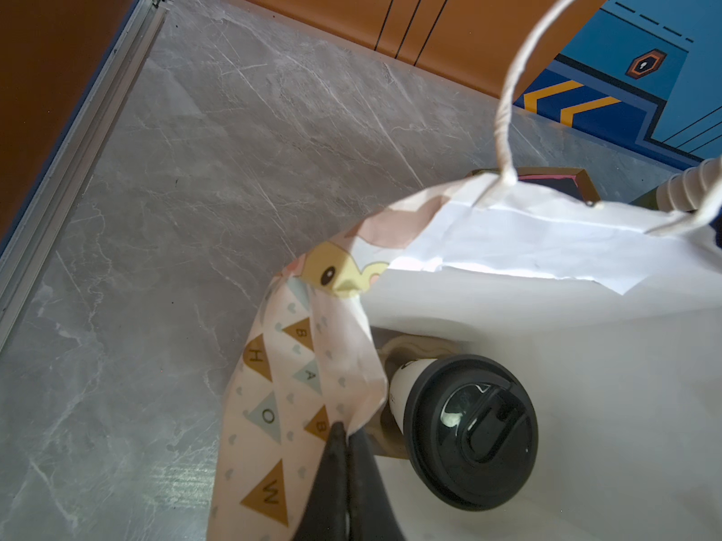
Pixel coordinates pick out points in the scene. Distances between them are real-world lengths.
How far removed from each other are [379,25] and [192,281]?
46.1cm

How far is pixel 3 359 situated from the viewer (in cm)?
23.7

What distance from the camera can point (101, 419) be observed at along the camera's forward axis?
24.6 cm

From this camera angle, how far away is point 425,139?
457 mm

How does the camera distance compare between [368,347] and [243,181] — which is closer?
[368,347]

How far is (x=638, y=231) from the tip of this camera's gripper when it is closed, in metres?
0.12

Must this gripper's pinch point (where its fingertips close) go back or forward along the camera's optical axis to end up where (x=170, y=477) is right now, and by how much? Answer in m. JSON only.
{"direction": "forward", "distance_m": 0.154}

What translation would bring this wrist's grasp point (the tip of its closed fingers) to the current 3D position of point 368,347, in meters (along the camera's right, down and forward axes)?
(0.006, -0.028, -0.008)

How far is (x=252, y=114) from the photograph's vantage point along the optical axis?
1.237ft

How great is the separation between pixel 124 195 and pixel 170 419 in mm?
214

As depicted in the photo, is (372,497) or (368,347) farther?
(368,347)

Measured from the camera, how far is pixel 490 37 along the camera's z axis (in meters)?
0.48

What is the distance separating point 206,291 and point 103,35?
14.07 inches

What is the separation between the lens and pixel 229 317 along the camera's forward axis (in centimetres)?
29.9

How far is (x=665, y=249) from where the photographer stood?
0.12 m

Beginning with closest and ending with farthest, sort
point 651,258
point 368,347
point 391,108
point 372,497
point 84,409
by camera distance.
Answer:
point 372,497, point 368,347, point 651,258, point 84,409, point 391,108

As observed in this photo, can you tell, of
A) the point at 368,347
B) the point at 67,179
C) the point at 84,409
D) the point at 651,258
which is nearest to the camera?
the point at 368,347

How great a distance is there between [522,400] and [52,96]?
53.1 cm

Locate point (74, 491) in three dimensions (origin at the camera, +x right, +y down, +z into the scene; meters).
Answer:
(-0.224, 0.161, 0.229)

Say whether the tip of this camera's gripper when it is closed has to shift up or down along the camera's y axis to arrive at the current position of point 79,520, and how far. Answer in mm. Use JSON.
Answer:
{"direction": "down", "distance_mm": 130}

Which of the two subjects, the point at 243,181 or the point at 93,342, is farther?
the point at 243,181

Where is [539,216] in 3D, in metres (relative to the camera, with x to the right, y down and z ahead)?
(0.055, -0.016, 0.096)

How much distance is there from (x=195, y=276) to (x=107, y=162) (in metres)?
0.15

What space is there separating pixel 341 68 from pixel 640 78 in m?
0.50

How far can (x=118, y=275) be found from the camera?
0.28 metres

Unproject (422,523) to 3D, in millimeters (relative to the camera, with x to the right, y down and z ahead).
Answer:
(44, 172, 225)

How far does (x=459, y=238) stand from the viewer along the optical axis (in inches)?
3.98
